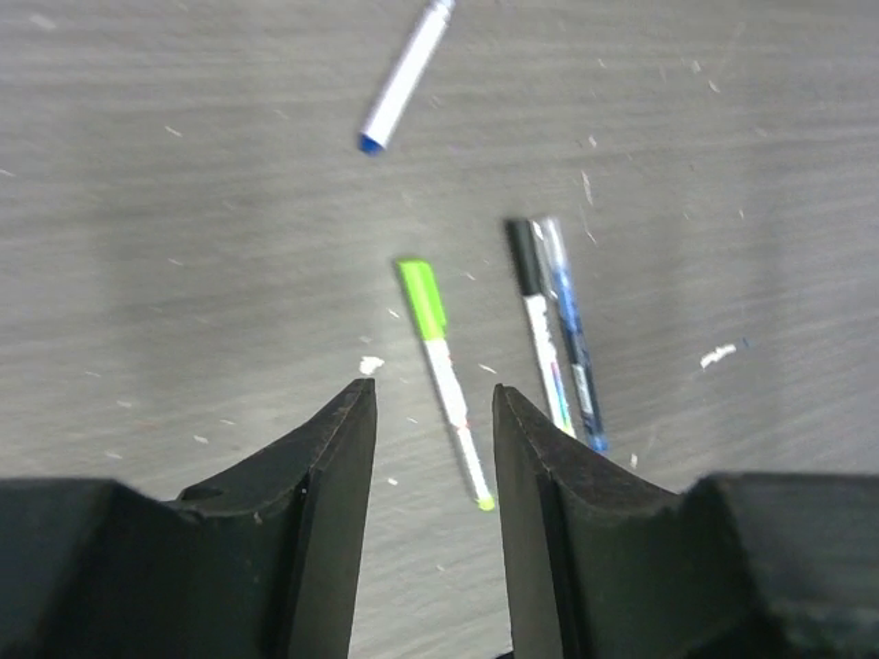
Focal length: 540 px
If a scanner bar swept this photo starting at its right side, which would it pass over later, the white pen at (398, 89) or the blue-printed pen at (547, 229)? Return JSON. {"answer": "the white pen"}
Measuring horizontal pixel position from the image's left edge, is the blue-printed pen at (547, 229) nearer to that edge than the white pen at (398, 89)? Return JSON. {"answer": "no"}
